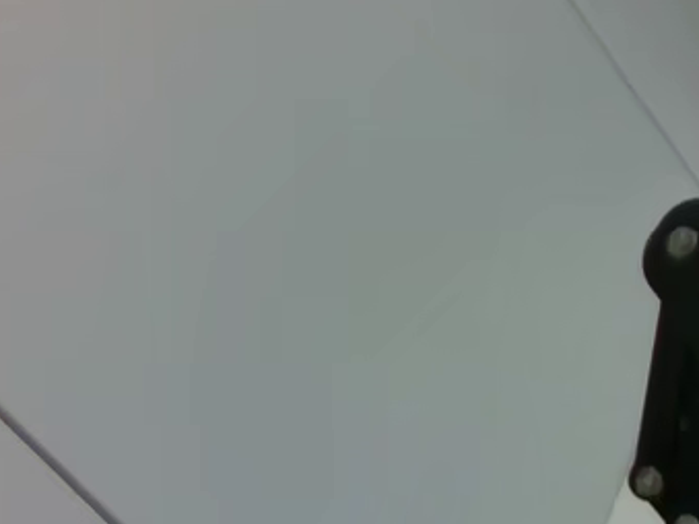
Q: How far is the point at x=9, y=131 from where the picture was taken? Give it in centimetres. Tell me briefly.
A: Approximately 41.1 centimeters.
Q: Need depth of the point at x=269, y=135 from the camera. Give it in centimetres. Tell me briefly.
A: Depth: 48.9 centimeters.
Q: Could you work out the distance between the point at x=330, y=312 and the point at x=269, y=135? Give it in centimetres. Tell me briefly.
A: It comes to 7.3 centimeters.
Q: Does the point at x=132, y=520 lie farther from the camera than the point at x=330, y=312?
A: No.
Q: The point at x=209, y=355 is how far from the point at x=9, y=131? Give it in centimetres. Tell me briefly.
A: Roughly 10.2 centimeters in a straight line.
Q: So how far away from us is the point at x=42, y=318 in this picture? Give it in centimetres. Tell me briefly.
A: About 40.1 centimeters from the camera.
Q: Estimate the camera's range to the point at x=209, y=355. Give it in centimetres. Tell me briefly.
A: About 44.2 centimeters from the camera.
